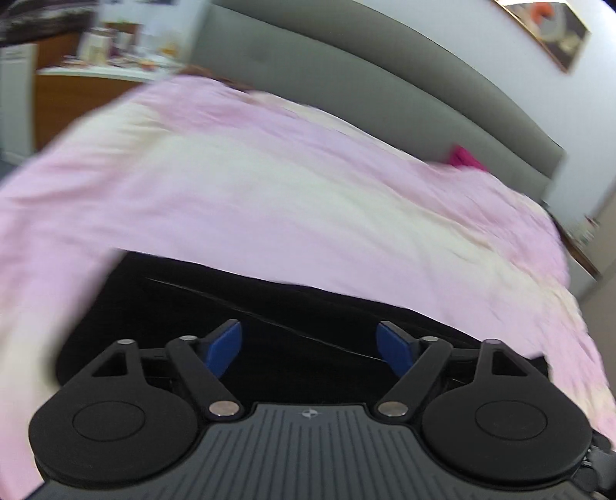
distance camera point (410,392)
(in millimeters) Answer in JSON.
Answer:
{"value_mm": 66}
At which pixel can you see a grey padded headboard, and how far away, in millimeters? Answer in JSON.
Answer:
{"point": [385, 89], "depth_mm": 926}
